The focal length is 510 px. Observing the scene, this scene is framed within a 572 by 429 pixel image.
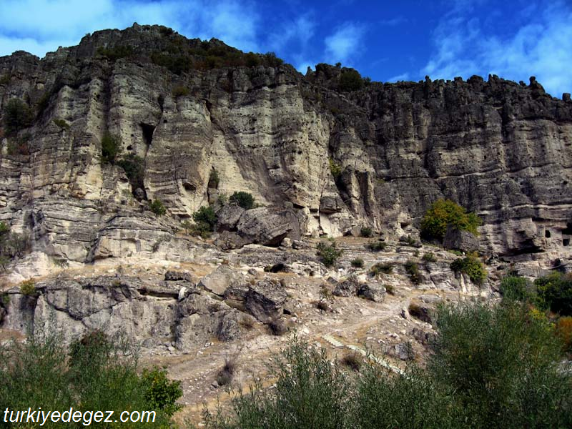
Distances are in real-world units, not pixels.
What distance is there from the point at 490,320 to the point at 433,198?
27933mm

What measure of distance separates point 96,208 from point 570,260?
3175 cm

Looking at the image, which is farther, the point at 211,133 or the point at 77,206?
the point at 211,133

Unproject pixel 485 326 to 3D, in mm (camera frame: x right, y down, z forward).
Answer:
(6013, 3367, 15281)

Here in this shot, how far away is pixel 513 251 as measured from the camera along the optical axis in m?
38.3

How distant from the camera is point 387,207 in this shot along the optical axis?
42.0 meters

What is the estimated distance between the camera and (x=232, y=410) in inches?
592

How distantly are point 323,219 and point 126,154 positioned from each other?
15.2m

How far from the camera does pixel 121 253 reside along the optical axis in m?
26.4

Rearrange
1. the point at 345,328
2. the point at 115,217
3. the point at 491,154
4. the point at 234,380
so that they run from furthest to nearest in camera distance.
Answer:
the point at 491,154, the point at 115,217, the point at 345,328, the point at 234,380

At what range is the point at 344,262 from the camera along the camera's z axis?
31109 mm

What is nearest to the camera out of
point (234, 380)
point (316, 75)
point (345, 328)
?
point (234, 380)

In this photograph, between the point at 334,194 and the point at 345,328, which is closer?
the point at 345,328

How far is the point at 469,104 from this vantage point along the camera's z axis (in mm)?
46875

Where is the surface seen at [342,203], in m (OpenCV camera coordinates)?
(4.38, -0.87, 39.66)

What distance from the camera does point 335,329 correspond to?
73.5 feet

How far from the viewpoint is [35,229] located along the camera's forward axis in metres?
27.5

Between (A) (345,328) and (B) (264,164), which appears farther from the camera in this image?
(B) (264,164)

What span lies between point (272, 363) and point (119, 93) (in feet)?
83.7

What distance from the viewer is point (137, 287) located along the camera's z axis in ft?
75.9

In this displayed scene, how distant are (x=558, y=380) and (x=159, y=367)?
43.5 ft

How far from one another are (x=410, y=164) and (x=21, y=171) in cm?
3102

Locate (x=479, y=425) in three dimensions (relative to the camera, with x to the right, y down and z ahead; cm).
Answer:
(419, 458, 1101)
